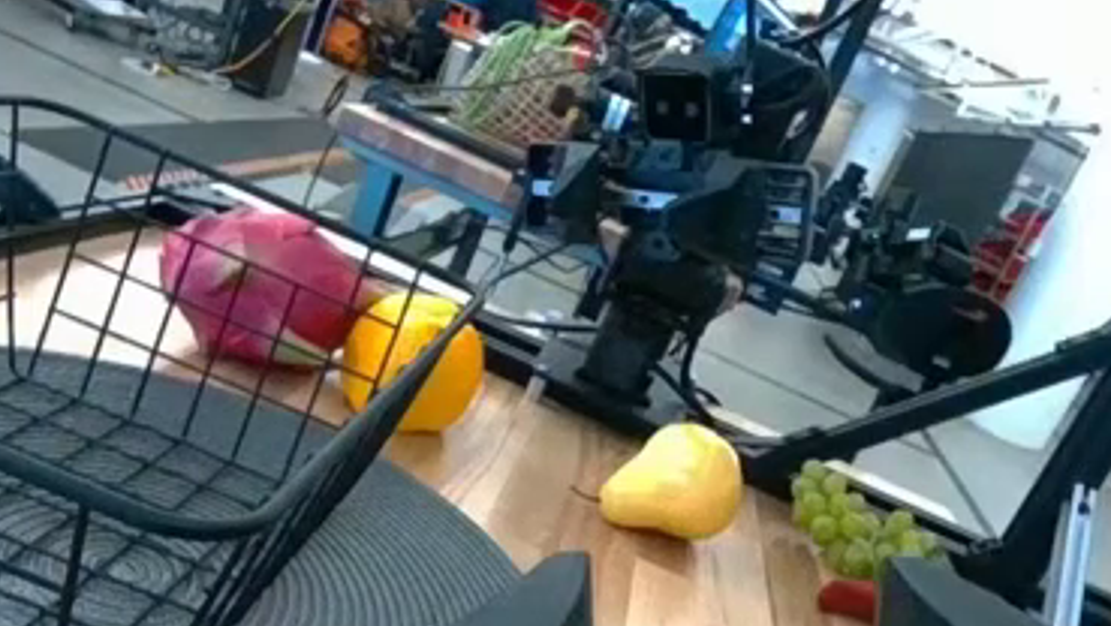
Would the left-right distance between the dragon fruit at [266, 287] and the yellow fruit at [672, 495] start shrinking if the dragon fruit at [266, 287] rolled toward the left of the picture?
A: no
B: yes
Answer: A
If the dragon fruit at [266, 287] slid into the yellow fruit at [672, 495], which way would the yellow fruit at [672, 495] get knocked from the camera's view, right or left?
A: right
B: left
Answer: A
